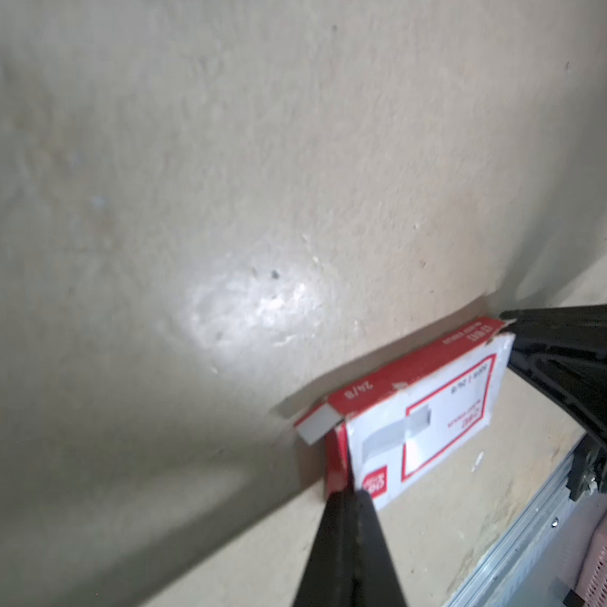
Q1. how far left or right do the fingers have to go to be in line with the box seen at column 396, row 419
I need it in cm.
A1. Right 1.4 centimetres

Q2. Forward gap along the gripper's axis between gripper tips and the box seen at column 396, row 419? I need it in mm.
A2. 13 millimetres

